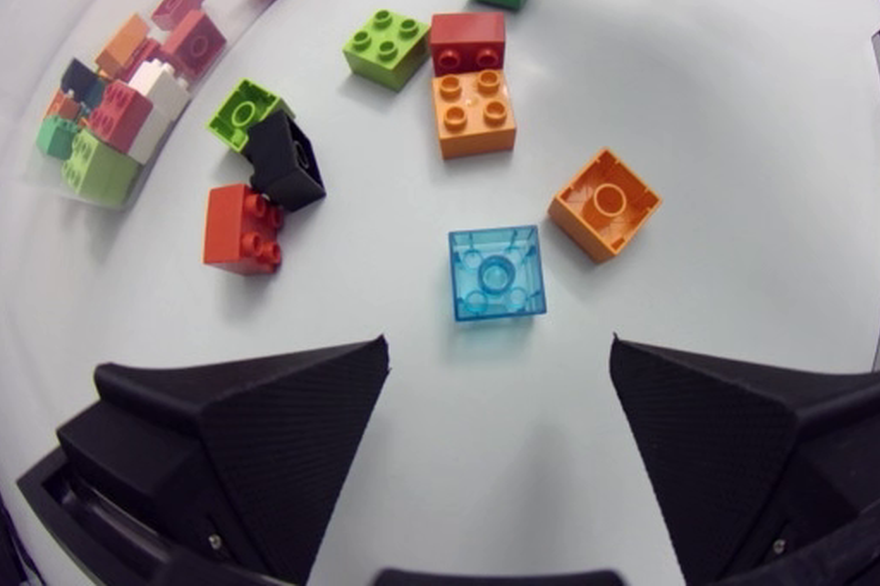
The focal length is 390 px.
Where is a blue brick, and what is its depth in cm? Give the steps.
Position in the image: (492, 253)
Endpoints: (493, 228), (501, 317)
Size in the image = √((501 - 493)² + (317 - 228)²) = 89 px
Actual size ≈ 3.1 cm
Depth = focal length × actual size / size in the image = 390 × 3.1 / 89 = 13.6 cm
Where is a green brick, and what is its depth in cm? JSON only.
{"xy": [385, 50], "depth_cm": 15.7}
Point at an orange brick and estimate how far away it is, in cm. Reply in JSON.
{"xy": [476, 128], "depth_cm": 14.9}
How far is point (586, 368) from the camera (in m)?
0.150
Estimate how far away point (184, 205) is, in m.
0.156
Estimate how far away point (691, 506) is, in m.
0.055
